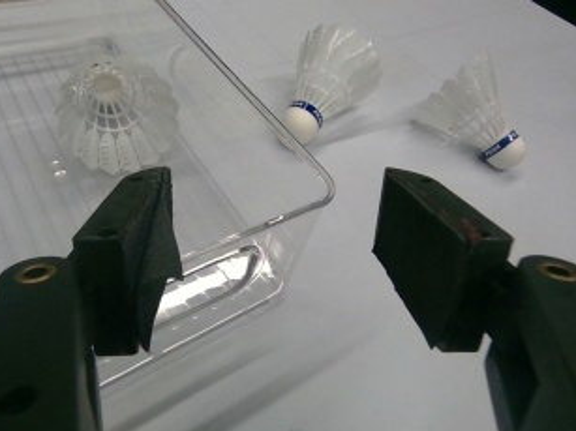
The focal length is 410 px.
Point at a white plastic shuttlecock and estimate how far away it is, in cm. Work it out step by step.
Position in the image: (460, 113)
Opposite edges: (445, 81), (522, 158)
Apparent size = √((522 - 445)² + (158 - 81)²) = 109 px
Actual size ≈ 7.8 cm
Distance from the camera = focal length · actual size / apparent size = 410 · 7.8 / 109 = 29.3 cm
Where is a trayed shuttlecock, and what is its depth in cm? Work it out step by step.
Position in the image: (119, 105)
Opposite edges: (61, 119), (177, 109)
Apparent size = √((177 - 61)² + (119 - 109)²) = 116 px
Actual size ≈ 6.8 cm
Distance from the camera = focal length · actual size / apparent size = 410 · 6.8 / 116 = 24.0 cm
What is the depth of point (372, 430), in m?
0.173
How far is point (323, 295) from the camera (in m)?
0.210
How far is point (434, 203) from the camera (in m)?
0.091
